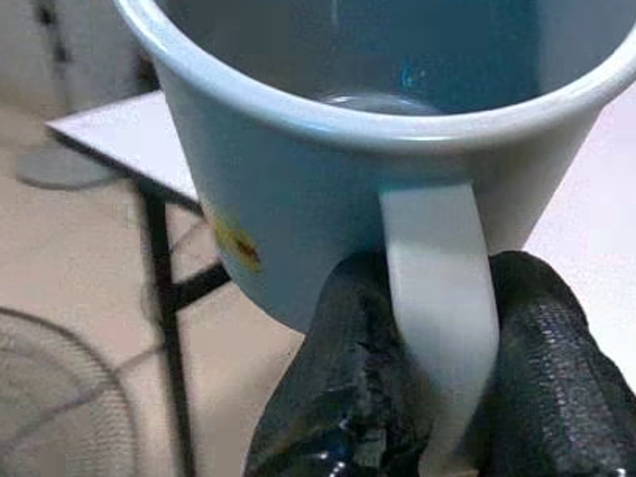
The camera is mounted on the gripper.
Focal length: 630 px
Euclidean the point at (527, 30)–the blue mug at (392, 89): 4.4 cm
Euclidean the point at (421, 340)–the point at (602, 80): 4.0 cm
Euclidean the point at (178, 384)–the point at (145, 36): 71.5 cm
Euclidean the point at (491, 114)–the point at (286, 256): 4.6 cm
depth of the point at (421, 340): 6.9 cm
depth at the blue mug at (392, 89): 15.9 cm
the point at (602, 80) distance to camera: 7.5 cm
